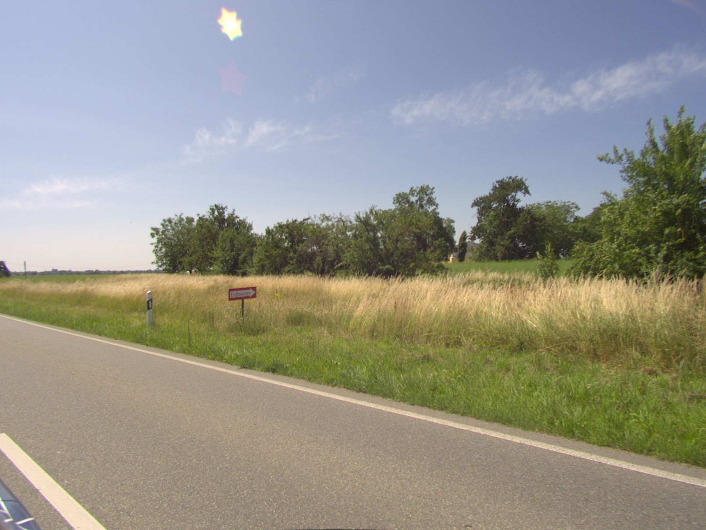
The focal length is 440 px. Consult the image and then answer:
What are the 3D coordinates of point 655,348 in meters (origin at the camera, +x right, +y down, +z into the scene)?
(4.54, 1.22, 6.77)

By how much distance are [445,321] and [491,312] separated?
148 centimetres

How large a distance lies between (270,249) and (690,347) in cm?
2769

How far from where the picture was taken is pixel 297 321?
13.1 metres

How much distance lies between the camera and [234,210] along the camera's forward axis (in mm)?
46888

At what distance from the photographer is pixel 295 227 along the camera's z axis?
99.1 ft

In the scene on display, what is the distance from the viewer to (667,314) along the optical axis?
6.59m

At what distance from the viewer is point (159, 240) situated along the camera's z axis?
51.5 meters

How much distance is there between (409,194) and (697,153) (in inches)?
2524

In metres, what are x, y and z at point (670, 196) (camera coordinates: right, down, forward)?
(8.34, -1.74, 11.89)

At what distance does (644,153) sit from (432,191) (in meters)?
63.4

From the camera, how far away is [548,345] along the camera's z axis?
7555mm

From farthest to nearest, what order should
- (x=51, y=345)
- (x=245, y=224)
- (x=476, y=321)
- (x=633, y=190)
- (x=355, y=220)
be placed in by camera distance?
1. (x=245, y=224)
2. (x=355, y=220)
3. (x=633, y=190)
4. (x=51, y=345)
5. (x=476, y=321)

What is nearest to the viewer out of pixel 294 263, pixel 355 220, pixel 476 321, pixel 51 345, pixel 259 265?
pixel 476 321

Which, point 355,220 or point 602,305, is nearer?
point 602,305

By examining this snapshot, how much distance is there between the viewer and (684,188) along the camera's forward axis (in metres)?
11.8

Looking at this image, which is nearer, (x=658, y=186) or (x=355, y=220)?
(x=658, y=186)

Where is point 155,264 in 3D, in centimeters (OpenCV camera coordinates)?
(-2407, -5, 5290)

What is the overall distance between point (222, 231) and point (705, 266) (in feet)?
130

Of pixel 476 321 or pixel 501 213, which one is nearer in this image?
pixel 476 321

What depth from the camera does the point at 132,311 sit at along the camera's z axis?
59.0 feet

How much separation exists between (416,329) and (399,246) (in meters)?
12.2

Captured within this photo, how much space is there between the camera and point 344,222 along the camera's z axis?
24.9 metres
